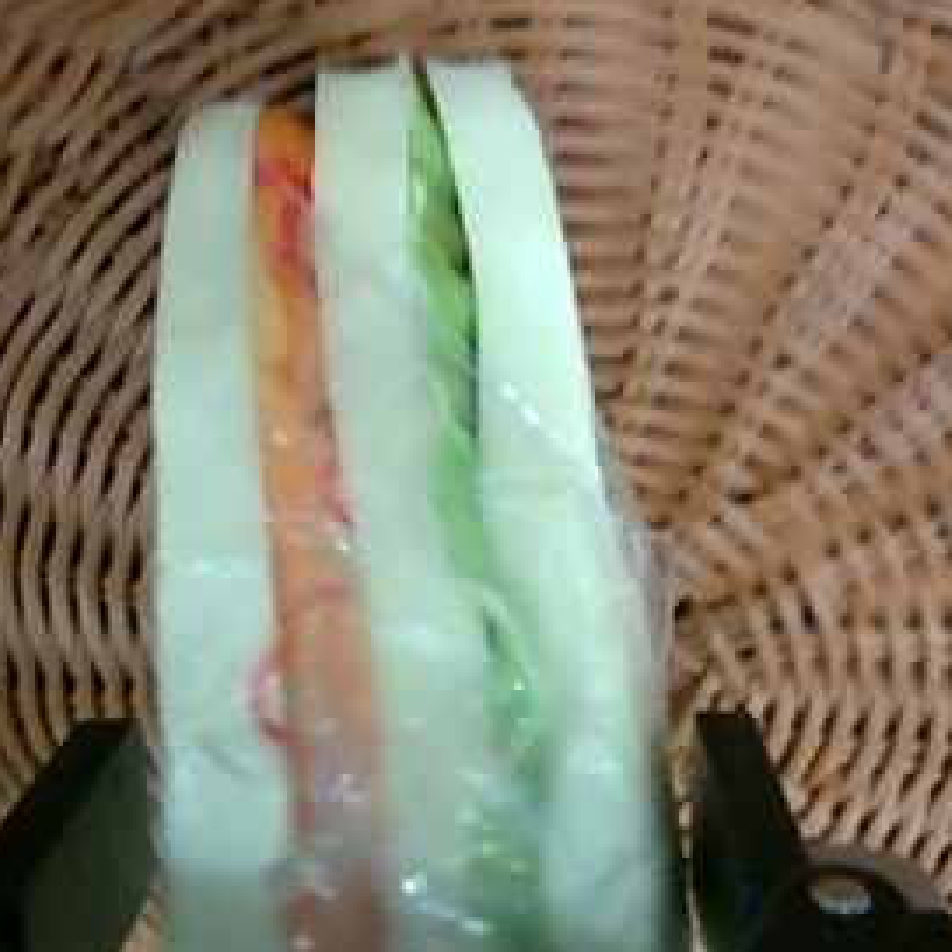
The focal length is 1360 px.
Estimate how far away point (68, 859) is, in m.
0.130
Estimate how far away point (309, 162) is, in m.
0.162
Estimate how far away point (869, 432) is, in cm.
20.1
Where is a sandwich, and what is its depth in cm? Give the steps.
Pixel: (411, 701)
Endpoints: (155, 604), (645, 597)
Apparent size = sqrt((645 - 155)^2 + (604 - 597)^2) = 490 px
True size ≈ 4.9 cm
Depth = focal length * true size / apparent size = 1360 * 4.9 / 490 = 13.6 cm
